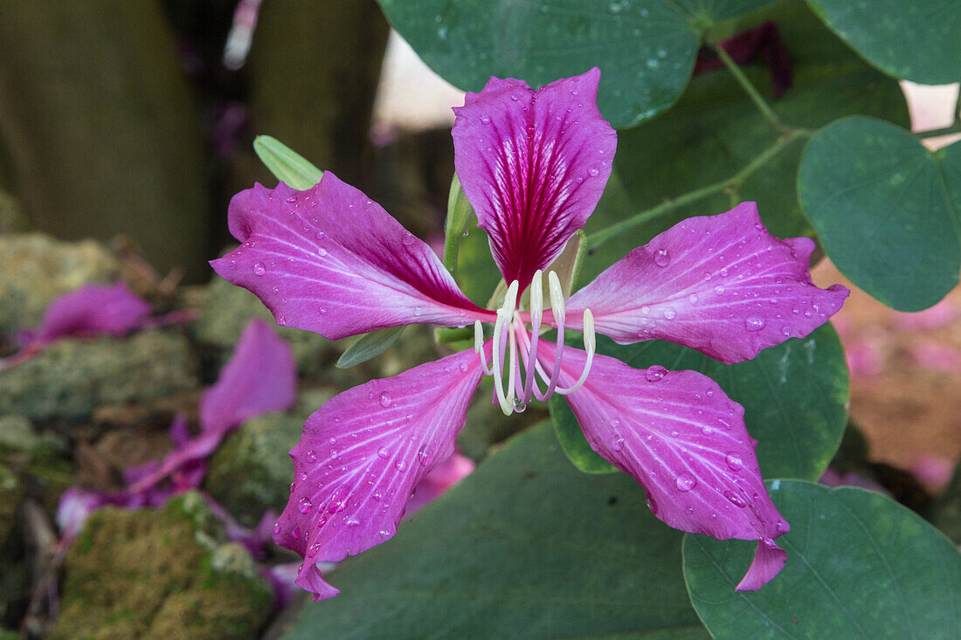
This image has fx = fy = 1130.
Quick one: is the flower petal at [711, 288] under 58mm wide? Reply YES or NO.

YES

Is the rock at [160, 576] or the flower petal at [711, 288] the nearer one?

Looking at the rock at [160, 576] and the flower petal at [711, 288], what sits nearer the lens is the flower petal.

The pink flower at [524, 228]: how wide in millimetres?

The true width of the pink flower at [524, 228] is 117mm.

